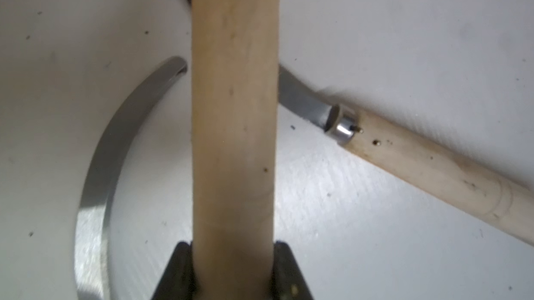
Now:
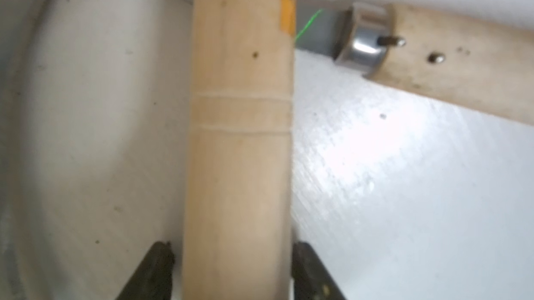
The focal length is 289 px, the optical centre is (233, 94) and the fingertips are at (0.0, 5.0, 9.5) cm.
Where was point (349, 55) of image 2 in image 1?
[334, 131]
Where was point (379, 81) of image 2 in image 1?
[347, 149]
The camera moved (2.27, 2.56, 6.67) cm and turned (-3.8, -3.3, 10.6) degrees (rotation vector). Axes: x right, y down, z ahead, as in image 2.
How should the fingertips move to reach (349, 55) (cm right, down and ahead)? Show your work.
In image 1: (334, 131)
Lens distortion: small, but non-square pixels can throw off triangulation
Depth by eye ≈ 7.6 cm
Right of the camera = (x - centre x) · depth / focal length = (349 - 233) · 7.6 / 289 = 3.1 cm
Down from the camera = (y - centre y) · depth / focal length = (55 - 94) · 7.6 / 289 = -1.0 cm
From the fingertips = (right, down, depth) - fingertips = (3.1, -1.0, 7.6) - (0.0, 5.0, 9.5) = (3.1, -6.0, -1.9) cm
If I closed now, would that point be between the fingertips? no
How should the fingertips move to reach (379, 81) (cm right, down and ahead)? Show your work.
In image 1: (347, 149)
Lens distortion: small, but non-square pixels can throw off triangulation
Depth by eye ≈ 7.7 cm
Right of the camera = (x - centre x) · depth / focal length = (379 - 233) · 7.7 / 289 = 3.9 cm
Down from the camera = (y - centre y) · depth / focal length = (81 - 94) · 7.7 / 289 = -0.3 cm
From the fingertips = (right, down, depth) - fingertips = (3.9, -0.3, 7.7) - (0.0, 5.0, 9.5) = (3.9, -5.3, -1.8) cm
If I closed now, would that point be between the fingertips? no
